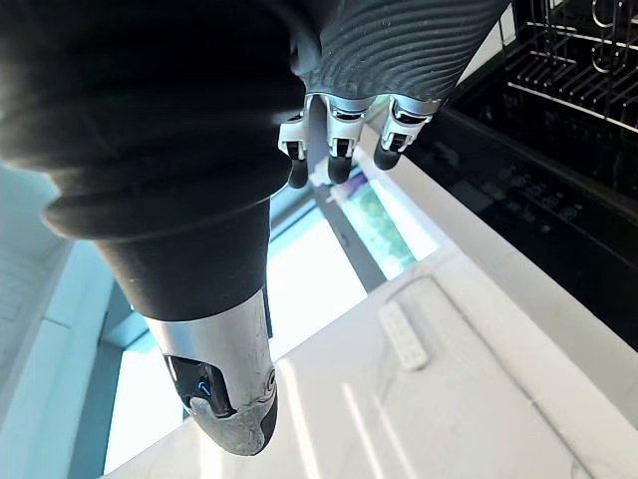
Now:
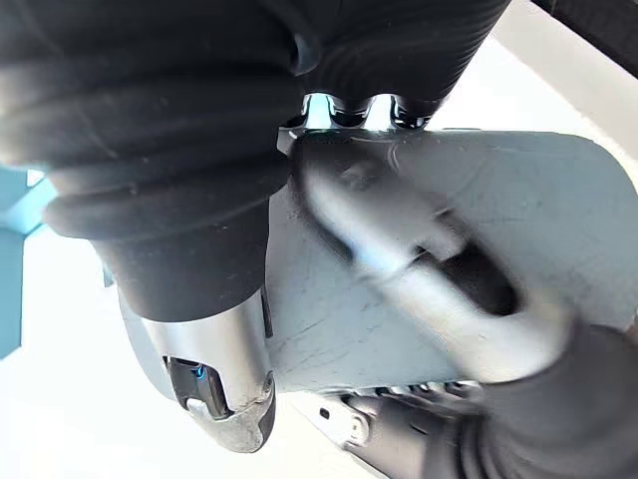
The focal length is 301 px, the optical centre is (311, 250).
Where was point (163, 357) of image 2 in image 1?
on the gripper
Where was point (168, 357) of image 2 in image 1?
on the gripper
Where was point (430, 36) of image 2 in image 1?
on the gripper
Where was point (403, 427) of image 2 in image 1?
out of view
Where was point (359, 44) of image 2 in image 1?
on the gripper
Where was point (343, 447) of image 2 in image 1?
out of view
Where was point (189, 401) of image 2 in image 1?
on the gripper
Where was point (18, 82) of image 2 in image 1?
on the gripper
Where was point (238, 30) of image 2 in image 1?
on the gripper
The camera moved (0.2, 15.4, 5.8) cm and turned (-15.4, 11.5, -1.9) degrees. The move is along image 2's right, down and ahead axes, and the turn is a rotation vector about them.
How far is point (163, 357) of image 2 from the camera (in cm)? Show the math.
Same point in image 1: it moves with the camera, so can't triangulate
Estimated depth ≈ 7.1 cm
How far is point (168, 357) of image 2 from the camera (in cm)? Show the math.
Same point in image 1: it moves with the camera, so can't triangulate
Estimated depth ≈ 7.0 cm
